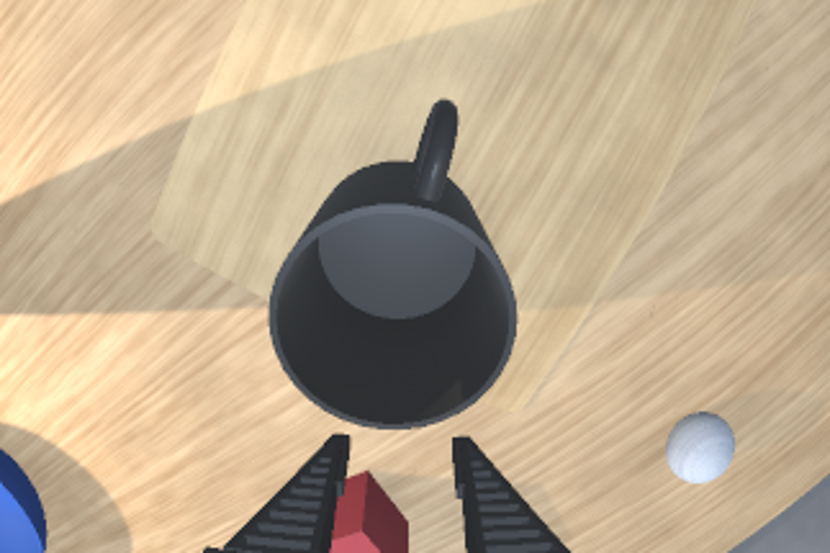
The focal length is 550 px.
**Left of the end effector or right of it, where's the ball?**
right

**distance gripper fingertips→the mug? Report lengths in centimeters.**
about 14.7 cm

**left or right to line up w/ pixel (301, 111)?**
left

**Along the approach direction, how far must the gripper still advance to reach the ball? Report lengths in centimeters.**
about 11.0 cm

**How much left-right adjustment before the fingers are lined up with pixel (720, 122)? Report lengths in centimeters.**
right 18.5 cm

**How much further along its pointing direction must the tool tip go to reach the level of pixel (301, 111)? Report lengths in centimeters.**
about 15.3 cm

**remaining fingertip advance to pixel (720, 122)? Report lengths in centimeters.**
about 15.7 cm

